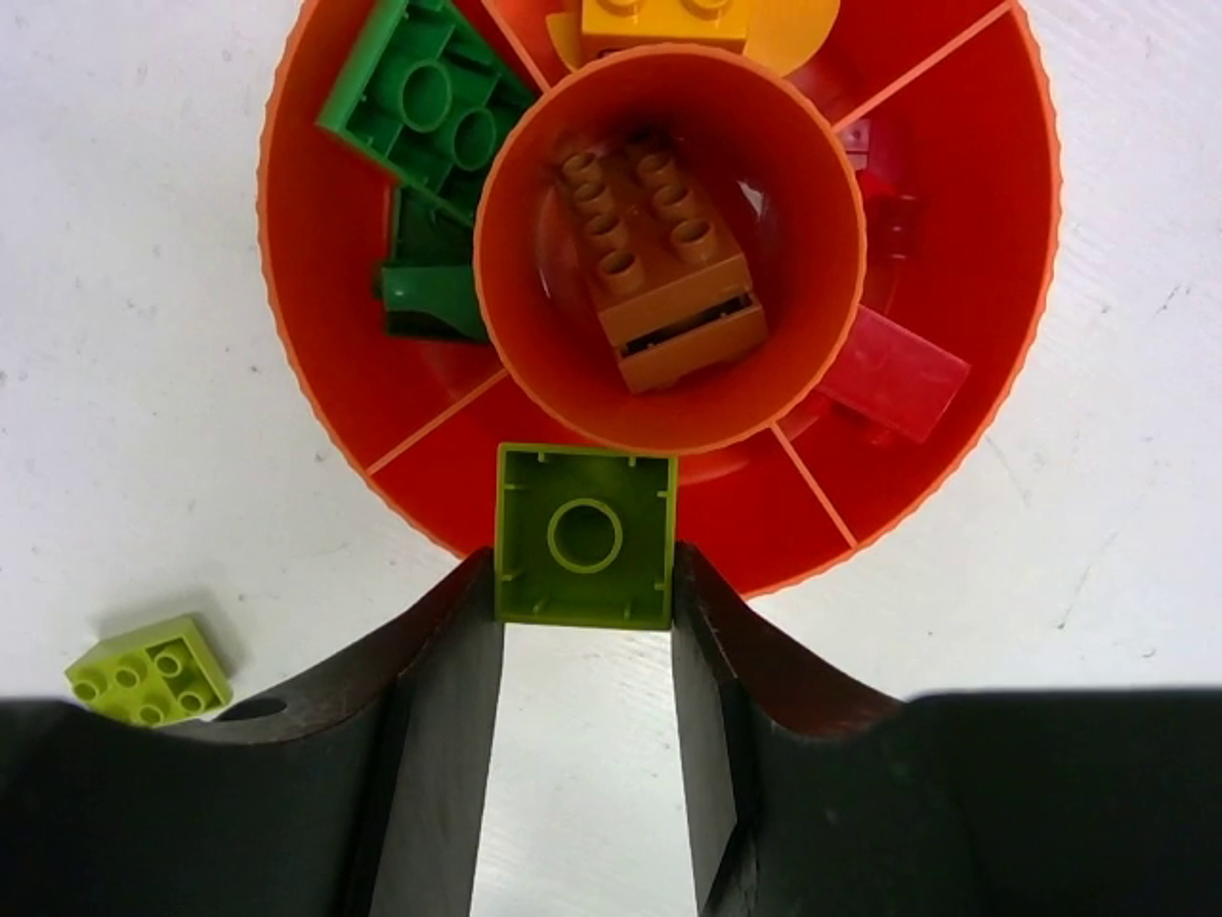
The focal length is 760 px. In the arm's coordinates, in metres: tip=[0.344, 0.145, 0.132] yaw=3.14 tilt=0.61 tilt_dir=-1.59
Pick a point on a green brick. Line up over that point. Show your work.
Green brick: at (583, 514)
Spot straight below the gripper: (588, 561)
Error right in the picture: about 0.000 m
Error up in the picture: about 0.013 m
Picture right, in the arm's axes = (cos(yaw), sin(yaw)) = (cos(3.14), sin(3.14)) = (-1.000, 0.002)
Picture up, in the arm's axes = (-sin(yaw), cos(yaw)) = (-0.002, -1.000)
Move = error right * picture right + error up * picture up = 0.000 * (-1.000, 0.002) + 0.013 * (-0.002, -1.000) = (0.000, -0.013) m
Goal = tip + move = (0.344, 0.145) + (0.000, -0.013) = (0.344, 0.132) m
Length of the move = sqrt(0.000^2 + (-0.013)^2) = 0.013 m
Lined up before the move (within 0.02 m)? 0.013 < 0.02, so yes
